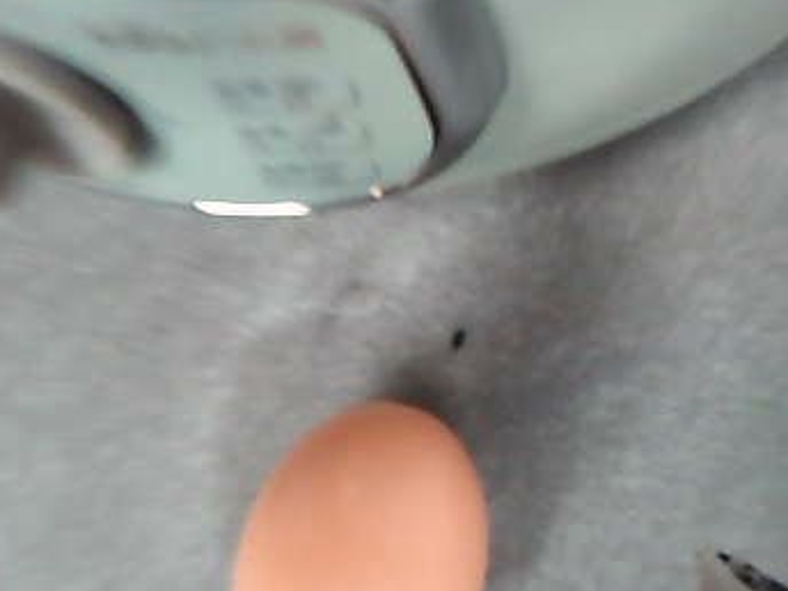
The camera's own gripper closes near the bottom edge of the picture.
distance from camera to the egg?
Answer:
16.8 cm
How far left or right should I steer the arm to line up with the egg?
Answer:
left: 0.1 cm
